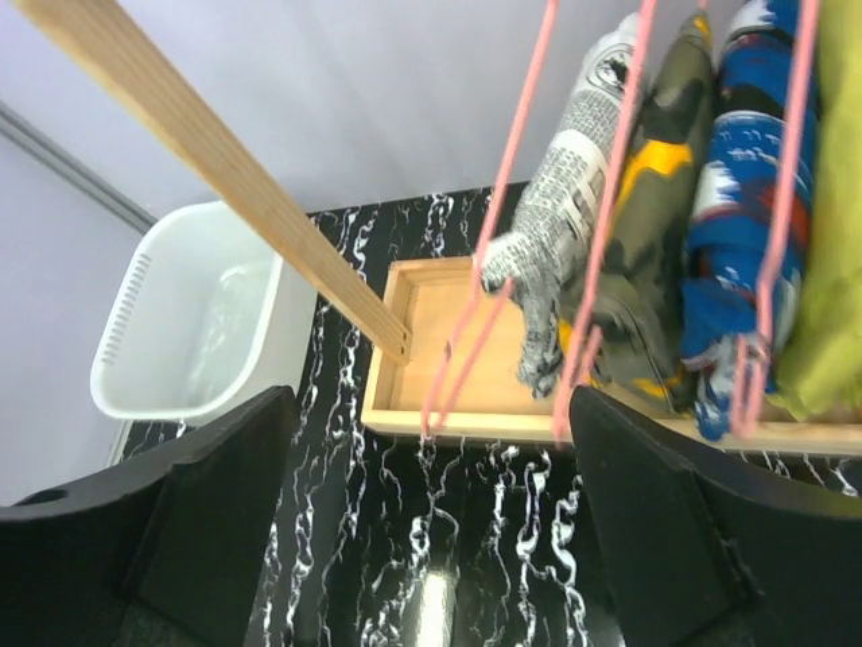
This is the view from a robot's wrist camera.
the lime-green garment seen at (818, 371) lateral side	Right.
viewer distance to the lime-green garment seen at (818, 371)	10.9 inches.
